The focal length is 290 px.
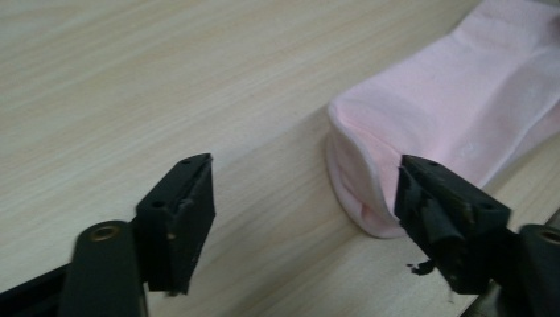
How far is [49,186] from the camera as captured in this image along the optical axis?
11.9cm

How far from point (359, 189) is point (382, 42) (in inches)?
4.25

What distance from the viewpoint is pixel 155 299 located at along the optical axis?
10.5 centimetres

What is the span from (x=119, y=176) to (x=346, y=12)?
16.2 cm

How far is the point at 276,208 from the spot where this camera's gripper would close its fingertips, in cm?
2.2

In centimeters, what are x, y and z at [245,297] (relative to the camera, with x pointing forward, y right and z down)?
(10.8, -1.3, 5.3)

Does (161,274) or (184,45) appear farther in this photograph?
(184,45)

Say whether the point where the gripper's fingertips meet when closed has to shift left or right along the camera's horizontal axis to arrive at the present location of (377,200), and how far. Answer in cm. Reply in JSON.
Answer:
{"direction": "right", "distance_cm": 2.3}

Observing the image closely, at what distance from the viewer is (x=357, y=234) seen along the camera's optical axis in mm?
122

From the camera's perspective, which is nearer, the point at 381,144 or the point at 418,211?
the point at 418,211

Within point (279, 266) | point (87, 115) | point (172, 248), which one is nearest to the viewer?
point (172, 248)

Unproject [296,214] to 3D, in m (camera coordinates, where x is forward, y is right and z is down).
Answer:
(0.123, 0.008, 0.024)

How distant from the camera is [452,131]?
0.475ft

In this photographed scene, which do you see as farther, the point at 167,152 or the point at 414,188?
the point at 167,152

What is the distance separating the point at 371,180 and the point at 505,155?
9.4 cm

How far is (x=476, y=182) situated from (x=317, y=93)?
8.7 cm

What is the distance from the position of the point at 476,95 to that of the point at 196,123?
0.15 metres

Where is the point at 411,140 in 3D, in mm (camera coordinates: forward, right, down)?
(123, 58, -7)

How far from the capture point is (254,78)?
153 mm

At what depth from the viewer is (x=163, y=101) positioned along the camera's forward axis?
142 millimetres

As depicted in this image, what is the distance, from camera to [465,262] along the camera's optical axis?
6.6cm

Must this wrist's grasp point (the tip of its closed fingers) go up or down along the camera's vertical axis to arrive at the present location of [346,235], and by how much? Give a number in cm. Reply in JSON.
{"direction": "down", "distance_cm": 2.6}

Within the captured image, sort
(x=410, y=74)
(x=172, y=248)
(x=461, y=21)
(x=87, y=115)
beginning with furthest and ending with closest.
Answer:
(x=461, y=21)
(x=410, y=74)
(x=87, y=115)
(x=172, y=248)

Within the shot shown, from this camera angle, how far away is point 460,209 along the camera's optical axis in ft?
0.22

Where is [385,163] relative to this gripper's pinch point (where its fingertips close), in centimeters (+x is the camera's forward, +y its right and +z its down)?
(-0.1, 3.1, -0.5)

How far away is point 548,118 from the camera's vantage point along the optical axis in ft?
0.51

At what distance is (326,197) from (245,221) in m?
0.04
